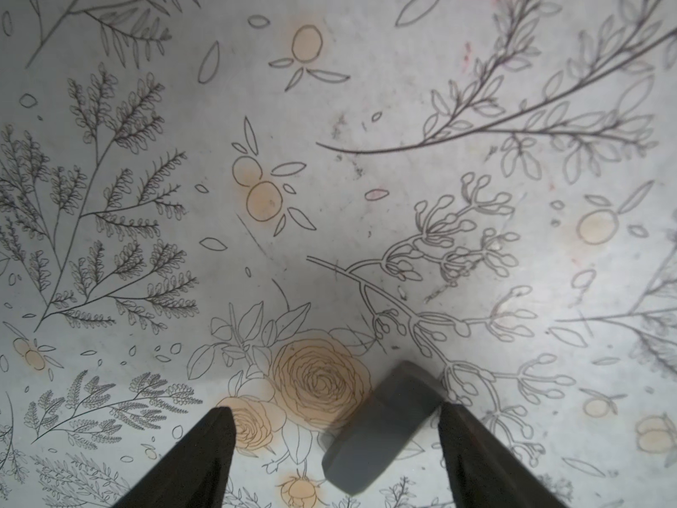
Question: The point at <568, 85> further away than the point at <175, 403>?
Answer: No

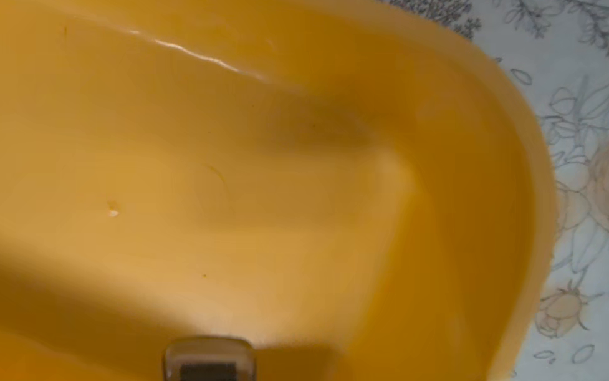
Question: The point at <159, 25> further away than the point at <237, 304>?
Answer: No

